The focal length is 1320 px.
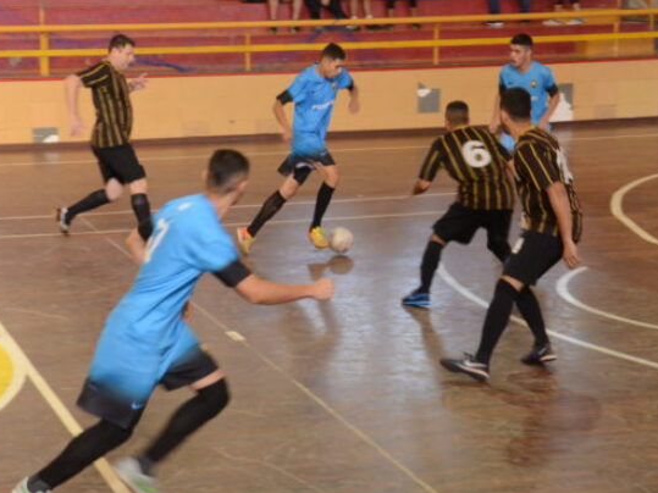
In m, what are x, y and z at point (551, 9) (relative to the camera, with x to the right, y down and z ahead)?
(4.82, -5.15, 28.81)

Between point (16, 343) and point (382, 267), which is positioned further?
point (382, 267)

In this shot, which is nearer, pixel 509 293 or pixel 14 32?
pixel 509 293

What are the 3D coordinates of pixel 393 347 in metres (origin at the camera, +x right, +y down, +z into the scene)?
(0.48, 0.75, 9.81)

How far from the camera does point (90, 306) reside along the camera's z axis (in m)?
11.0

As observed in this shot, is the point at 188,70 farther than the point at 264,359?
Yes

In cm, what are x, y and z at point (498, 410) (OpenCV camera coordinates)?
(106, 103, 832)

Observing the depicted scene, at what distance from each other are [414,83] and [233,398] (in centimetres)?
1594

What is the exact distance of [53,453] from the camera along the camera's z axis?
7.50 m

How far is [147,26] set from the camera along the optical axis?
22457mm

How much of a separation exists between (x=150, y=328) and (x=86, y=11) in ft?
66.7

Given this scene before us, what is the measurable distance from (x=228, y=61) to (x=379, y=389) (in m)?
16.2

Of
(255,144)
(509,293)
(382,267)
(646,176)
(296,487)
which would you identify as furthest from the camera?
(255,144)

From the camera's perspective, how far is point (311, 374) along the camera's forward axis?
9.14m

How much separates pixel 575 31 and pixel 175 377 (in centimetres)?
2197

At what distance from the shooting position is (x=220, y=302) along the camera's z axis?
1126 cm

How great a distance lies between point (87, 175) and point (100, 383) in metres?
12.9

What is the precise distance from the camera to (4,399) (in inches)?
333

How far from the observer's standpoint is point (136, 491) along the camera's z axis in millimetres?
6793

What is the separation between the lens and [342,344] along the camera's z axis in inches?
389

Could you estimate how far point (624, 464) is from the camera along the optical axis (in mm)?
7357

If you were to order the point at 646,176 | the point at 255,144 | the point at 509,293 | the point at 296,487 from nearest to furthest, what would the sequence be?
the point at 296,487 < the point at 509,293 < the point at 646,176 < the point at 255,144

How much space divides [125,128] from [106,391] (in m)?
7.68
